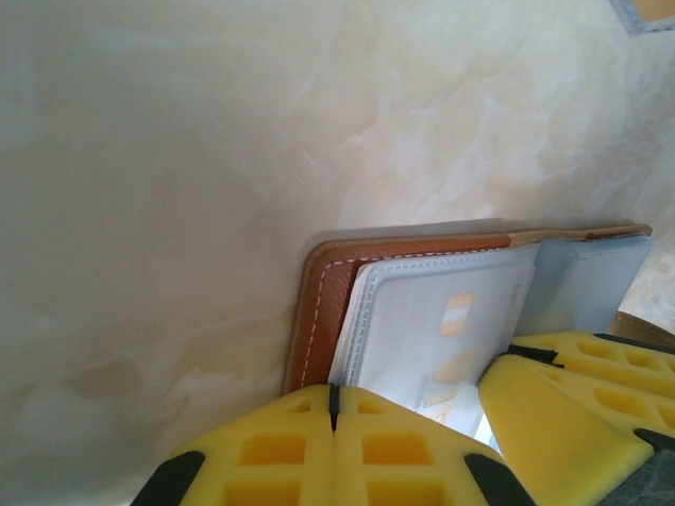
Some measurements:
From where the picture was taken, the open card holder at 317,316 is about 0.081 m away.
The distance from the camera to the surface at 303,435 is 0.069 m.
The surface at 191,207 has a depth from the camera of 0.061 m.
